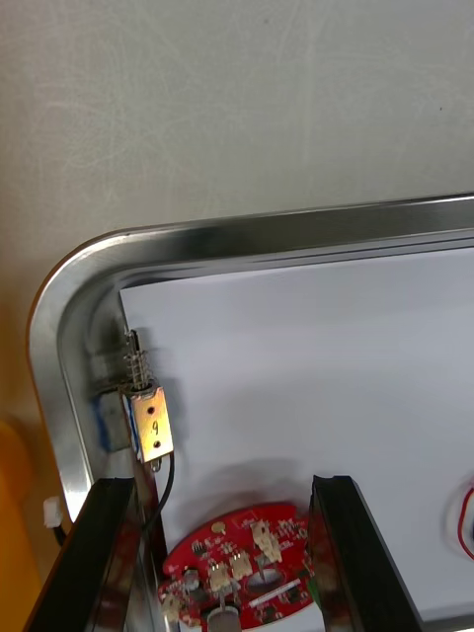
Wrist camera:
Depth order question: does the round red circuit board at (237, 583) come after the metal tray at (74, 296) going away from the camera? yes
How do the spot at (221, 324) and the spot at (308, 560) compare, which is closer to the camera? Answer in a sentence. Comparing the spot at (221, 324) with the spot at (308, 560), the nearer to the camera is the spot at (221, 324).
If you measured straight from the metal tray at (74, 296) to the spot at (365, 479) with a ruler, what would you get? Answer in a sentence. The distance of the metal tray at (74, 296) from the spot at (365, 479) is about 15.6 cm.
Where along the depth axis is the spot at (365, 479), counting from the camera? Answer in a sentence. The spot at (365, 479) lies at roughly 18.4 cm from the camera.
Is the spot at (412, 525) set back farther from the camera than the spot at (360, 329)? yes
